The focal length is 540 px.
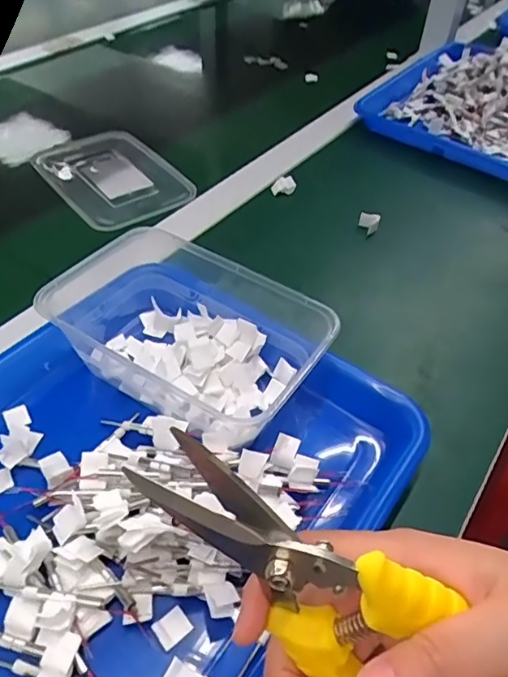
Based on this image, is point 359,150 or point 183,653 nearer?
point 183,653

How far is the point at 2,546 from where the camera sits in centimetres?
27.6

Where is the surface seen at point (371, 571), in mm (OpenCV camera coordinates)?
(40, 79, 181)

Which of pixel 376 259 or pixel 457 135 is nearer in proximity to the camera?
pixel 376 259

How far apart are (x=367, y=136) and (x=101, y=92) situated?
0.435 metres

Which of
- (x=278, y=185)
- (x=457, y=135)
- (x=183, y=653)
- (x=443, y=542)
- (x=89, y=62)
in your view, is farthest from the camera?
(x=89, y=62)

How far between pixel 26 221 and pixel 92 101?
41.6 cm

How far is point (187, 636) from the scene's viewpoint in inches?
10.42

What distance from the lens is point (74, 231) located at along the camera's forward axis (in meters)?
0.495

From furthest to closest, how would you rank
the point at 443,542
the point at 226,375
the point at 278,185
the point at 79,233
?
the point at 278,185, the point at 79,233, the point at 226,375, the point at 443,542

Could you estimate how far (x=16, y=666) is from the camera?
9.74 inches

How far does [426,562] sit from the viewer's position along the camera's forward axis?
196 mm

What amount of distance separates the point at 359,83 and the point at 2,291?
575mm

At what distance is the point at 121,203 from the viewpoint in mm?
526

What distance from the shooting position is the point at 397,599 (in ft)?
0.589

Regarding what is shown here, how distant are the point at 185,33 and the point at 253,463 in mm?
998

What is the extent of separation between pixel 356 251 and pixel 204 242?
0.523 feet

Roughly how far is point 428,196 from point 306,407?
11.09 inches

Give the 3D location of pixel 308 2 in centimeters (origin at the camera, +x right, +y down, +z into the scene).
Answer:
(12.2, -75.0, 119.5)

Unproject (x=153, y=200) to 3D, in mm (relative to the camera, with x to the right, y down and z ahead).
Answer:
(-99, -137, 529)

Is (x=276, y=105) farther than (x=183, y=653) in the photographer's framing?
Yes

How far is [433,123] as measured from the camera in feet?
2.111

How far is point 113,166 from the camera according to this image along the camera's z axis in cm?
56.9
